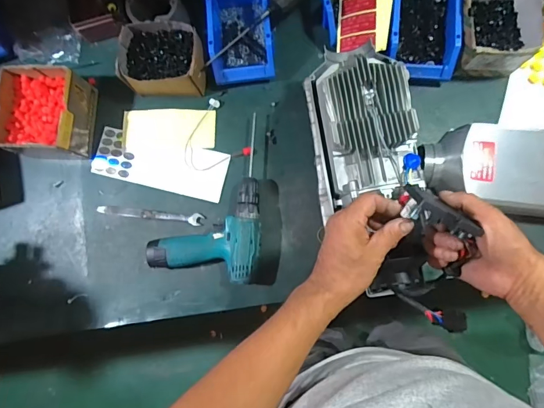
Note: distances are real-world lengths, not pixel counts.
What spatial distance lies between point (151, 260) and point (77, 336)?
91.9 centimetres

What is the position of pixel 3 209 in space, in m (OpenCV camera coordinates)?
(-0.538, 0.010, 0.769)

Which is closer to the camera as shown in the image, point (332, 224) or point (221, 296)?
point (332, 224)

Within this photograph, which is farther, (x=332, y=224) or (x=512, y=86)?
(x=512, y=86)

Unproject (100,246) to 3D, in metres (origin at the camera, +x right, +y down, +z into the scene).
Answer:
(-0.329, 0.080, 0.742)

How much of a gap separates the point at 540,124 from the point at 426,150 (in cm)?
21.6

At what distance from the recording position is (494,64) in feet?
2.181

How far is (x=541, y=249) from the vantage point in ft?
2.231

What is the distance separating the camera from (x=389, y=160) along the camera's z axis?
0.530 m

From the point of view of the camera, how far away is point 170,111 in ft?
2.480

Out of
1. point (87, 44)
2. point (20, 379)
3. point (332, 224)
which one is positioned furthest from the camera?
point (20, 379)

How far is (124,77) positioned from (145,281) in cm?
37.7

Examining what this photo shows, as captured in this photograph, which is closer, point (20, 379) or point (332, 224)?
point (332, 224)

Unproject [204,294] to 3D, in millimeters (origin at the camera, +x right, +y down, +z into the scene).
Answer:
(-125, 165, 718)

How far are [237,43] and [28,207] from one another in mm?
530

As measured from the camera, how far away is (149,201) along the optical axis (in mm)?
739

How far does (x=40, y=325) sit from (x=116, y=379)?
2.693ft

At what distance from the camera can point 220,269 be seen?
71.1cm

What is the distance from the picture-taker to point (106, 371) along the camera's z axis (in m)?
1.423

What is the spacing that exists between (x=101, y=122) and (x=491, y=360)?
4.404 feet

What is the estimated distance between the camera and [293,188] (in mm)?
724

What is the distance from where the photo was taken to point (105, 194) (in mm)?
748

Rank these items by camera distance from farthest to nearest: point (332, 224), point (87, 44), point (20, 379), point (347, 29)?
point (20, 379), point (87, 44), point (347, 29), point (332, 224)
